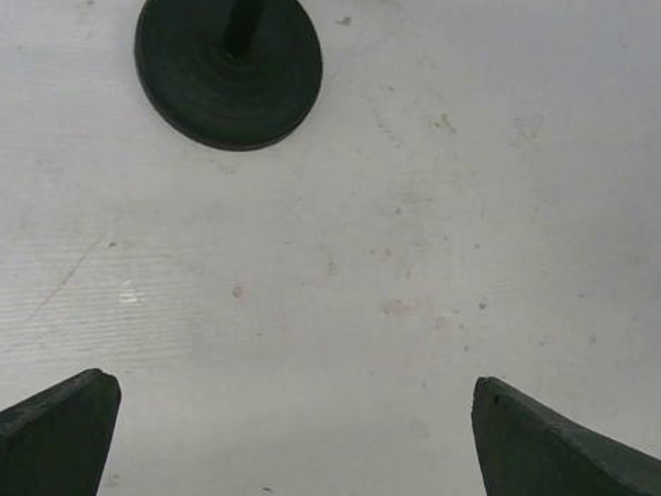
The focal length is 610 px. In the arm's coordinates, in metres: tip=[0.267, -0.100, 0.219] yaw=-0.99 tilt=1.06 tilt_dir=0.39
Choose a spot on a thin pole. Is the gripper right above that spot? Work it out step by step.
Thin pole: at (239, 24)
Where the gripper would land: (188, 395)
Gap right in the picture ≈ 0.013 m
Gap up in the picture ≈ 0.201 m
Picture right, in the arm's axes = (cos(yaw), sin(yaw)) = (cos(-0.99), sin(-0.99)) = (0.549, -0.836)
Picture up, in the arm's axes = (-sin(yaw), cos(yaw)) = (0.836, 0.549)
Move = gap right × picture right + gap up × picture up = 0.013 × (0.549, -0.836) + 0.201 × (0.836, 0.549) = (0.175, 0.099) m
Target = tip + move = (0.267, -0.100) + (0.175, 0.099) = (0.442, -0.001) m
Distance to move = √(0.175² + 0.099²) = 0.201 m
Lined up (within 0.02 m)? 0.201 ≥ 0.02, so no
